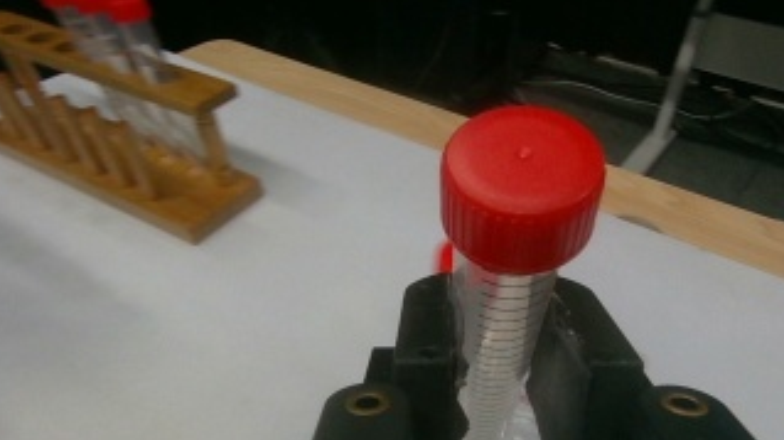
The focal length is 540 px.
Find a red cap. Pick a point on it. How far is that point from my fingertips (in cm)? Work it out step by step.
Where the fingertips would meet: pixel (483, 323), depth: about 11.2 cm
Red cap: pixel (524, 158), depth: about 6.0 cm
Forward = object depth - fingertip depth = 6.0 - 11.2 = -5.2 cm
Right of the fingertips: about 0.0 cm
Down from the fingertips: about -2.1 cm
Distance = sqrt(forward^2 + right^2 + down^2) = sqrt((-5.2)^2 + 0.0^2 + (-2.1)^2) = 5.6 cm
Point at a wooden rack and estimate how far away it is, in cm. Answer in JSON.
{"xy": [180, 188], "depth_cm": 37.3}
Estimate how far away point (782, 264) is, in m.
0.39
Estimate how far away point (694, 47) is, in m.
1.43
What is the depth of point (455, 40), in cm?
150.5
